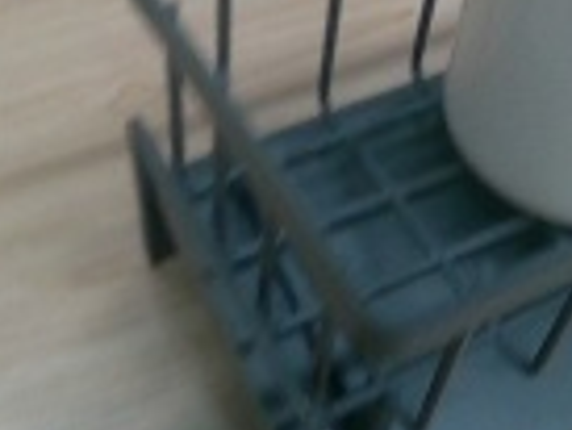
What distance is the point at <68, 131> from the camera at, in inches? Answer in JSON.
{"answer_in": 11}

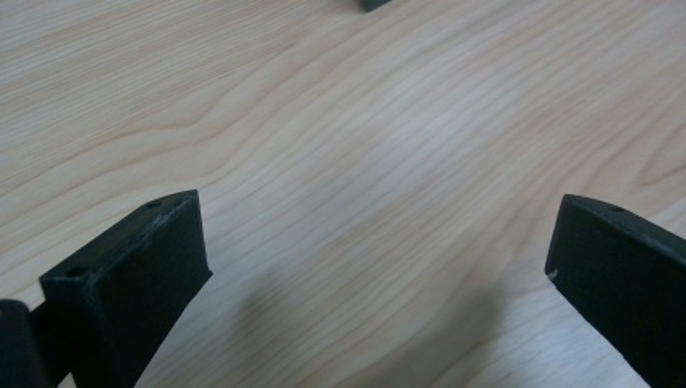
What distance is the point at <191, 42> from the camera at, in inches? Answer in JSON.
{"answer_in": 6}

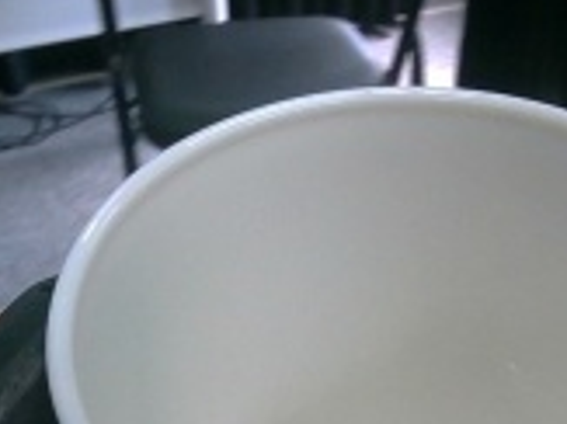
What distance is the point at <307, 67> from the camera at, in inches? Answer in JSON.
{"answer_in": 44}

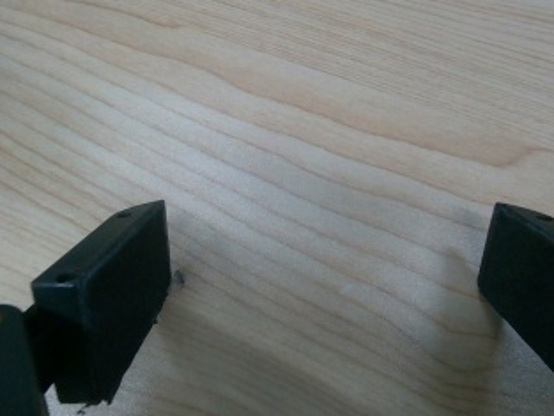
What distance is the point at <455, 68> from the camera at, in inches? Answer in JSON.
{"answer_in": 5}

